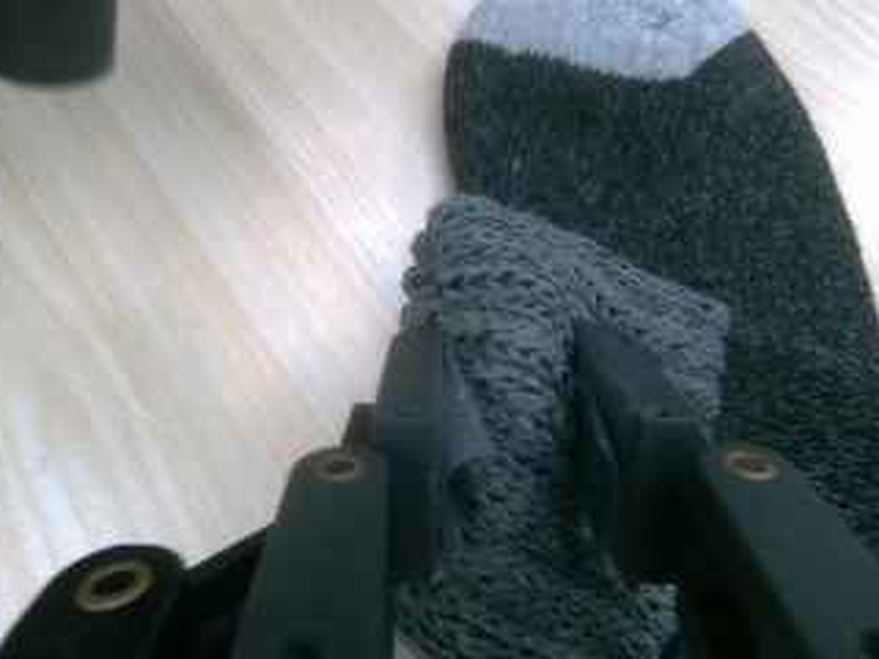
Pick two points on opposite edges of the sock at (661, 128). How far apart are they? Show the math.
Physical span ≈ 10.7 cm
Endpoints: (463, 33), (847, 217)
Apparent span = √((847 - 463)² + (217 - 33)²) = 426 px
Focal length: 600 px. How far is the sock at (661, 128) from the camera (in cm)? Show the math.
Depth = focal length · physical span / apparent span = 600 · 10.7 / 426 = 15.1 cm
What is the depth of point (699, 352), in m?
0.109
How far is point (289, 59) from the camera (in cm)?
16.1
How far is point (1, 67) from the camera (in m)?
0.086
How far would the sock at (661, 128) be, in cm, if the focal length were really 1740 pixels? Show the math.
Depth = focal length · physical span / apparent span = 1740 · 10.7 / 426 = 43.7 cm
